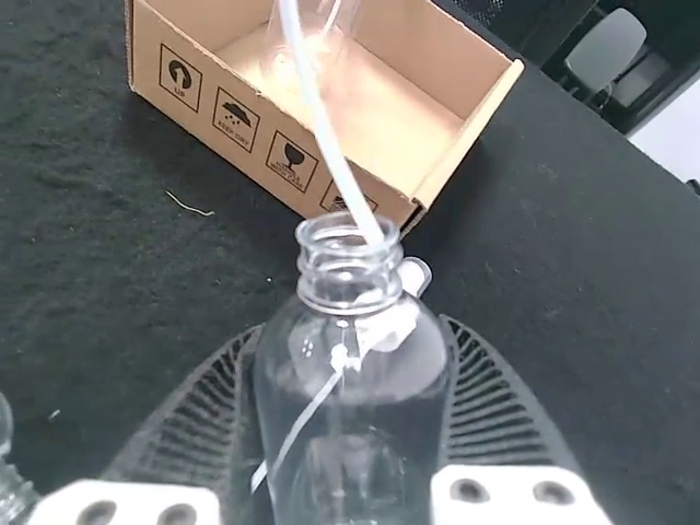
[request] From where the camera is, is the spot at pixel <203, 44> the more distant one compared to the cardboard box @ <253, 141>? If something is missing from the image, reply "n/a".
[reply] Yes
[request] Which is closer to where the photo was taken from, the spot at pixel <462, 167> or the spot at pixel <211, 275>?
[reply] spot at pixel <211, 275>
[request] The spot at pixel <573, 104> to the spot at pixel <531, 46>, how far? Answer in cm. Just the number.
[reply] 23.0
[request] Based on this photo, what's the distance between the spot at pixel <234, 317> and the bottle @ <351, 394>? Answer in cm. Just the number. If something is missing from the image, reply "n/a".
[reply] 9.2
